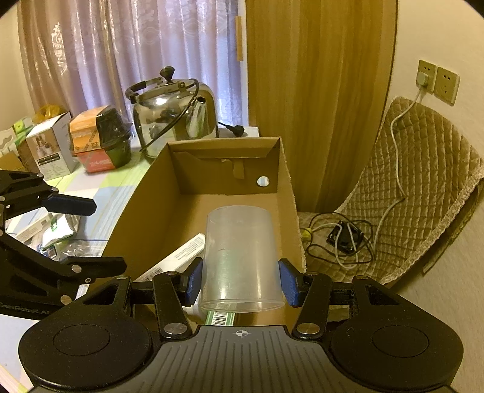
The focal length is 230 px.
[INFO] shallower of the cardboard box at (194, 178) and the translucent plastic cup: the translucent plastic cup
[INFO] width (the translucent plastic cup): 4.4 cm
